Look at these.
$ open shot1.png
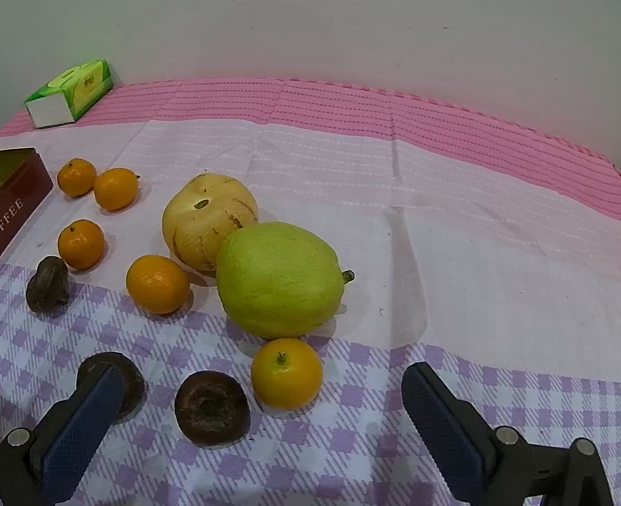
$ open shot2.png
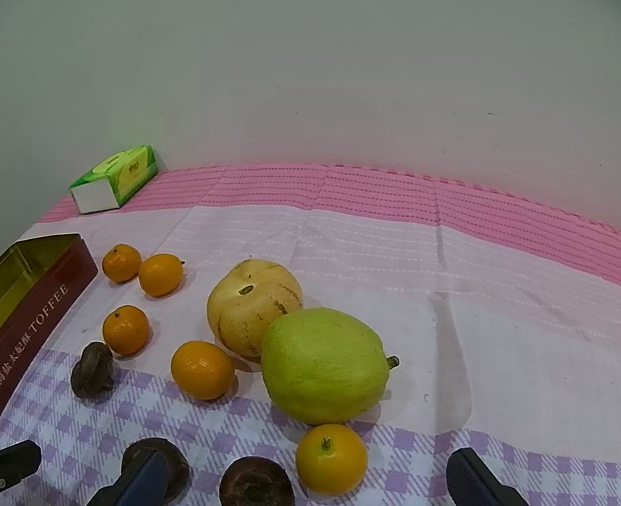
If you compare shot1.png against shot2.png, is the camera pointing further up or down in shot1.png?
down
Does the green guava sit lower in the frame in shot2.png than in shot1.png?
yes
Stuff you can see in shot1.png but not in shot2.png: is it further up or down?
down
